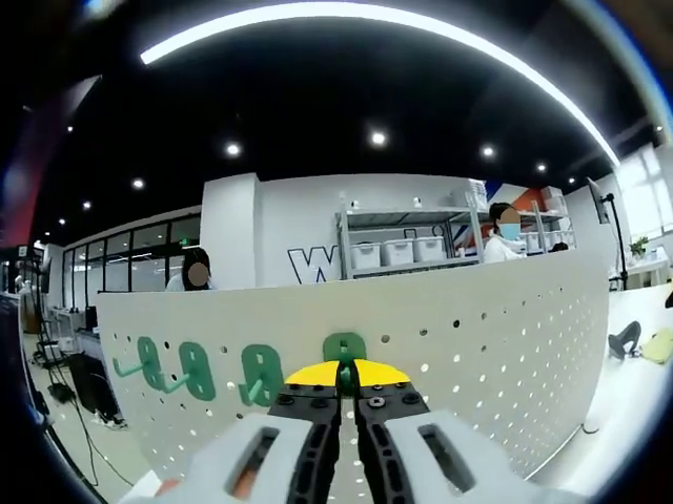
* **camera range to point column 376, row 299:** 5.1 inches.
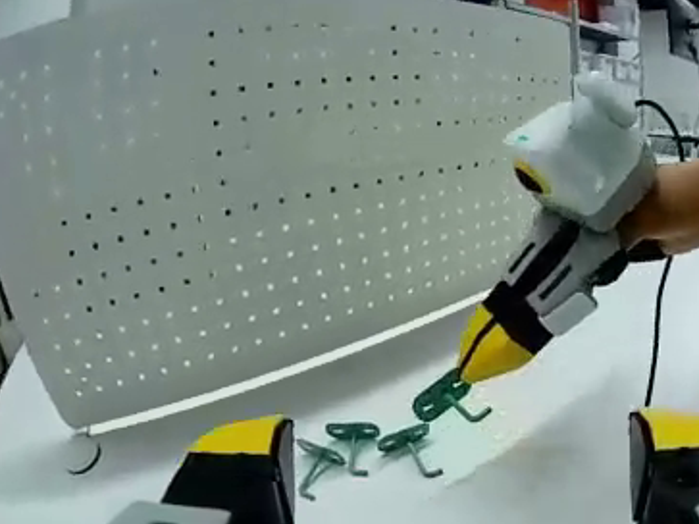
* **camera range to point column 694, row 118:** 135.5 inches.
